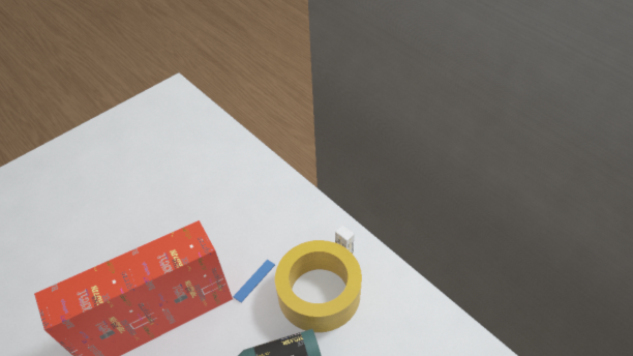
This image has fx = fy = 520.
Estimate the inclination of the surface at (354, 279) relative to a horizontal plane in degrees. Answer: 0
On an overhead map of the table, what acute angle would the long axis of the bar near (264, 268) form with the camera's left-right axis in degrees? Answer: 53
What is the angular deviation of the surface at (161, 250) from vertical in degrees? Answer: 90
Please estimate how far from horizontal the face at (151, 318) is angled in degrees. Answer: 90
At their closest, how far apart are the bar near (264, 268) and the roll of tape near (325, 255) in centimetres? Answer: 2.1
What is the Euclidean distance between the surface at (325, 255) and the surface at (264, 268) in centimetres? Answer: 9.3
